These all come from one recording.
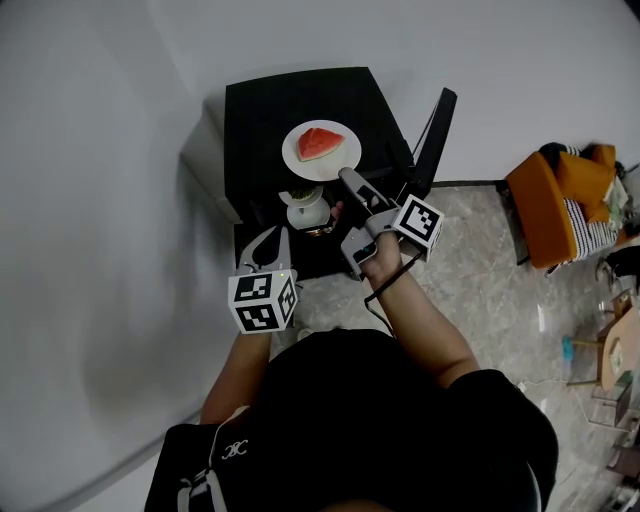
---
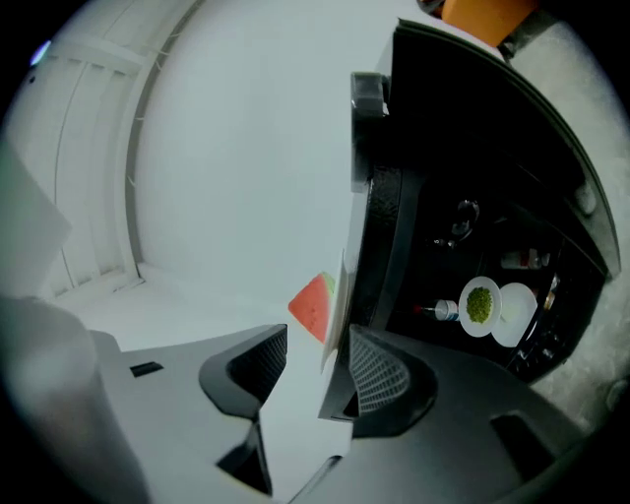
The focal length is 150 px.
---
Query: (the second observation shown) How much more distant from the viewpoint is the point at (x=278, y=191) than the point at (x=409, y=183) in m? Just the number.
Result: 0.418
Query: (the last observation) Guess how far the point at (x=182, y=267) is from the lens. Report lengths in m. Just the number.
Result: 0.708
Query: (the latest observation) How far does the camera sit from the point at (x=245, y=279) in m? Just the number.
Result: 0.611
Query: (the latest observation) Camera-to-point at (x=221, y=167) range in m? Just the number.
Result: 0.520
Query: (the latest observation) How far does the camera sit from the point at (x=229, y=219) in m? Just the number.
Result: 0.564
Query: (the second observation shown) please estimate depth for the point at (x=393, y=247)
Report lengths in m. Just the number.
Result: 0.091
